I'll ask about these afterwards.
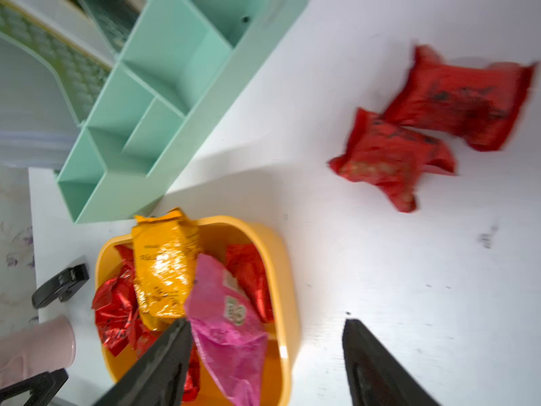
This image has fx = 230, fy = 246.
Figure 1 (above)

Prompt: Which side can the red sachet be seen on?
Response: right

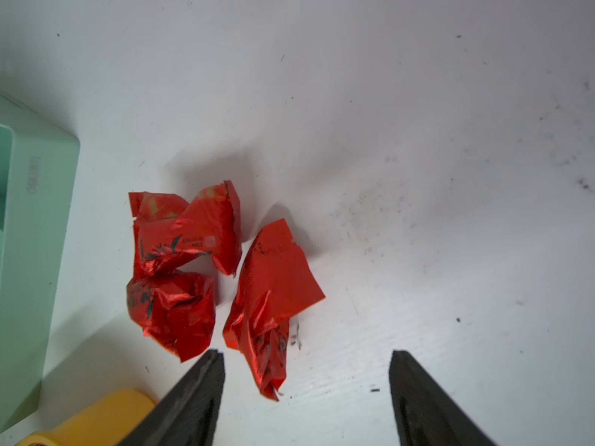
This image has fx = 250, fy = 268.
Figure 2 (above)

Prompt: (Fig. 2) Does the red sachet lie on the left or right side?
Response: left

